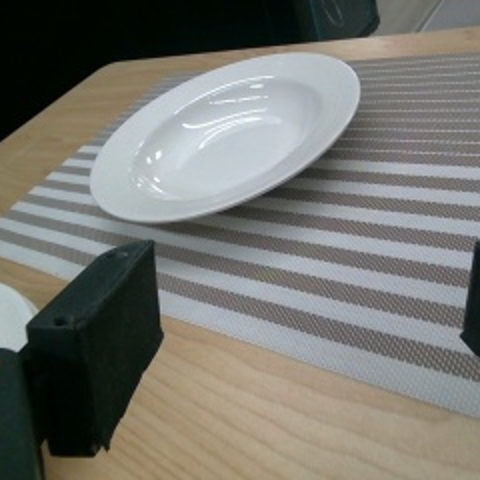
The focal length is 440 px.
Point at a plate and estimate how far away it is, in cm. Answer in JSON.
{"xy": [233, 133], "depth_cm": 36.9}
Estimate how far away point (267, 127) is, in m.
0.356
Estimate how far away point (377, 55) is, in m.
0.406
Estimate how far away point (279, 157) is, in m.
0.323
